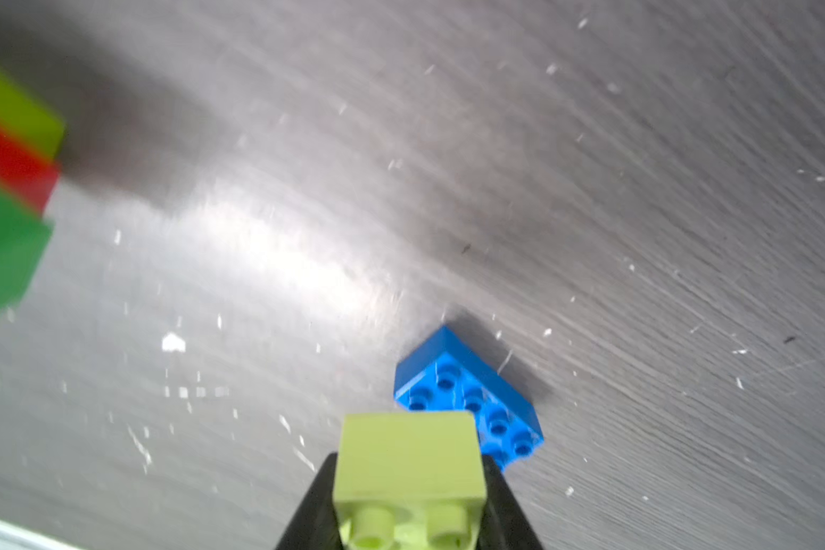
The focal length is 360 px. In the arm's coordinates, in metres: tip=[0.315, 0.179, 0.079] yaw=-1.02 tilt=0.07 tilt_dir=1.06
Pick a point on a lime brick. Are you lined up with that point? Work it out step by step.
Lime brick: pixel (409, 442)
Where the gripper would land: (421, 471)
Error right in the image ≈ -0.003 m
Error up in the image ≈ 0.015 m
Image right, in the arm's axes = (cos(yaw), sin(yaw)) = (cos(-1.02), sin(-1.02)) = (0.523, -0.852)
Image up, in the arm's axes = (-sin(yaw), cos(yaw)) = (0.852, 0.523)
Move = error right · image right + error up · image up = -0.003 · (0.523, -0.852) + 0.015 · (0.852, 0.523) = (0.011, 0.010) m
New position = tip + move = (0.315, 0.179) + (0.011, 0.010) = (0.326, 0.189) m
Distance to move = √(0.011² + 0.010²) = 0.015 m
Lined up (within 0.02 m)? 0.015 < 0.02, so yes
